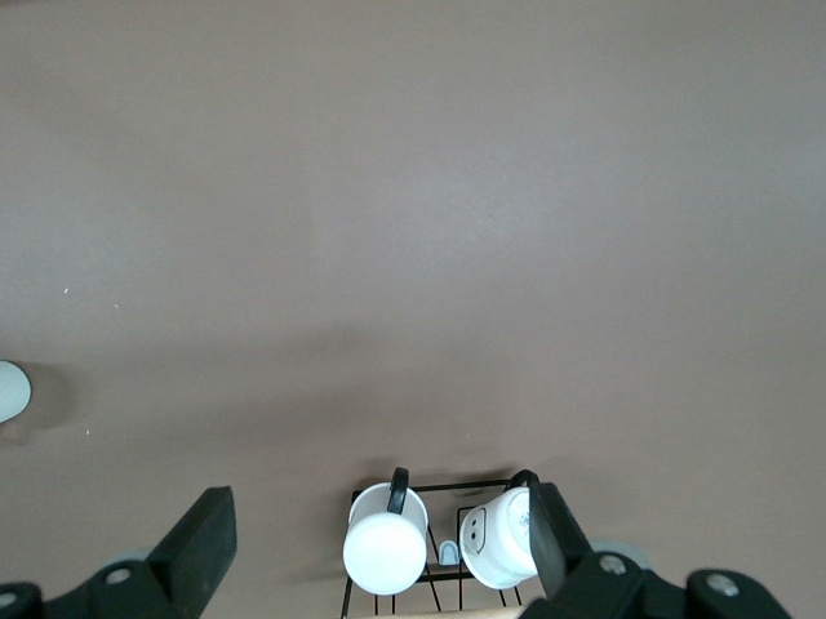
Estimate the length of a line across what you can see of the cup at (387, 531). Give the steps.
Actual size ≈ 8.2 cm
Opposite edges: (348, 530), (425, 533)
Apparent size = √((425 − 348)² + (533 − 530)²) = 77 px
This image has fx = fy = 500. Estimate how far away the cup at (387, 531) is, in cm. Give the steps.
Depth = focal length × actual size / apparent size = 500 × 8.2 / 77 = 53.2 cm
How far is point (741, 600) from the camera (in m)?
0.090
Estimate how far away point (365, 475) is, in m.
0.661
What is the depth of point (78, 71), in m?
0.589
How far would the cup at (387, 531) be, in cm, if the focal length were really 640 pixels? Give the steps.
Depth = focal length × actual size / apparent size = 640 × 8.2 / 77 = 68.2 cm
